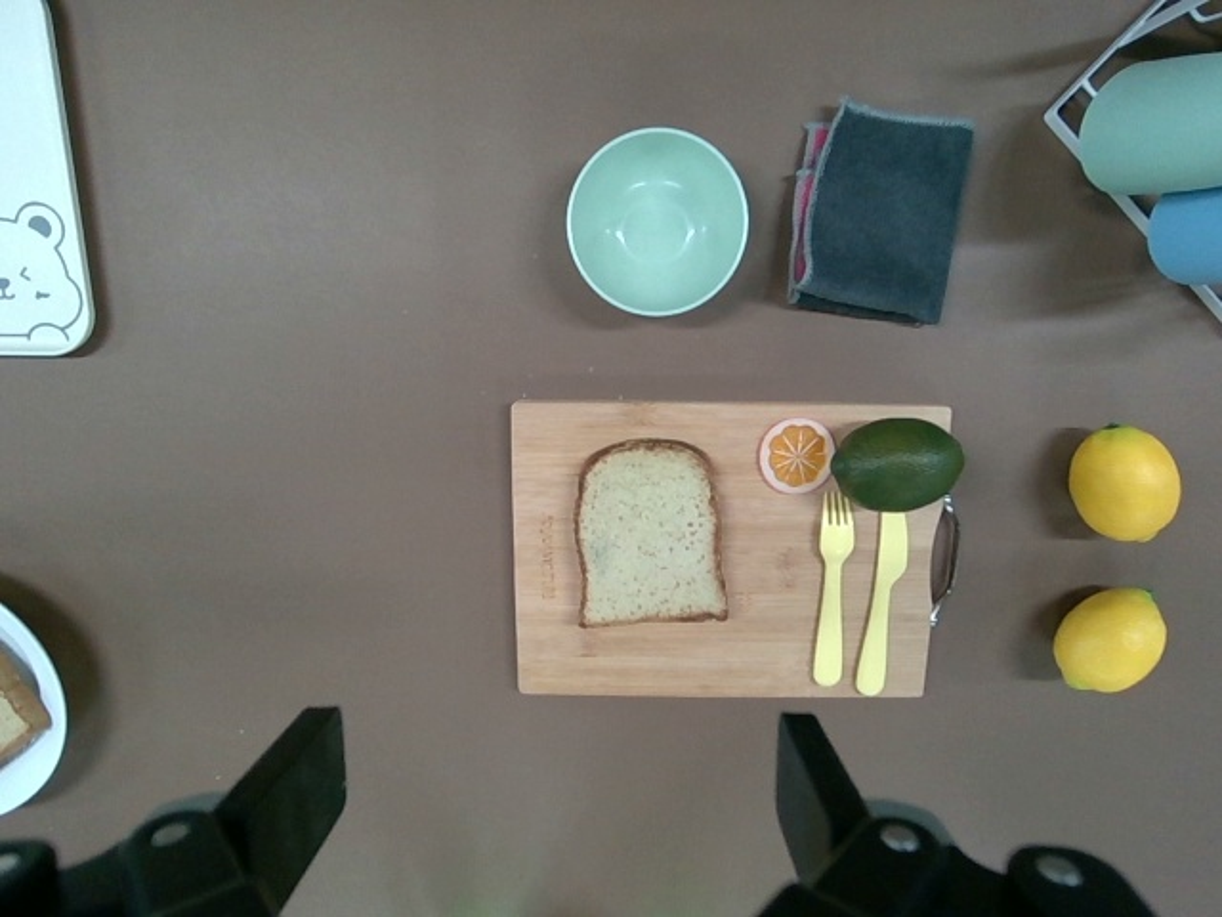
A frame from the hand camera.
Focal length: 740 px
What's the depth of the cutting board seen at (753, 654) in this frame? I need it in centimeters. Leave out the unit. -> 59
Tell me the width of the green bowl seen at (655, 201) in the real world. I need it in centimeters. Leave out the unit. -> 12
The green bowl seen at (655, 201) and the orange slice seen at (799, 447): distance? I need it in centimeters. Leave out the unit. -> 21
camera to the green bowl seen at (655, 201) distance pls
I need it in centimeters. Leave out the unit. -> 52
